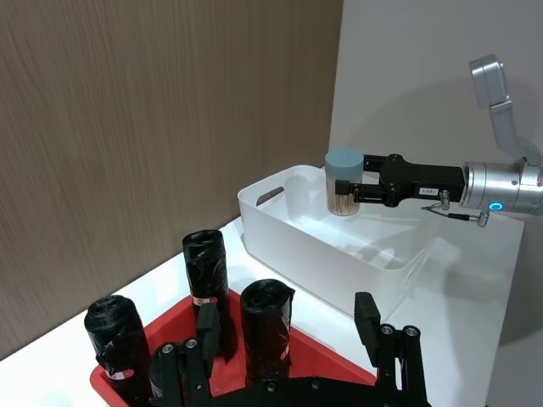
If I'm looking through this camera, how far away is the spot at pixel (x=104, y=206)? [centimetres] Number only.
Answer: 46.6
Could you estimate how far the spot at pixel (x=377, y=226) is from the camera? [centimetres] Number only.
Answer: 61.5
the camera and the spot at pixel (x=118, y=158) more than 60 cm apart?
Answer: no
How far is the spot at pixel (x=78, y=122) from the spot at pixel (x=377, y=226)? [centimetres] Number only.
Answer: 50.0
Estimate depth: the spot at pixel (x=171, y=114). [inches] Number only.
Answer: 19.9
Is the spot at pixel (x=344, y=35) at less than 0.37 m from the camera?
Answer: no
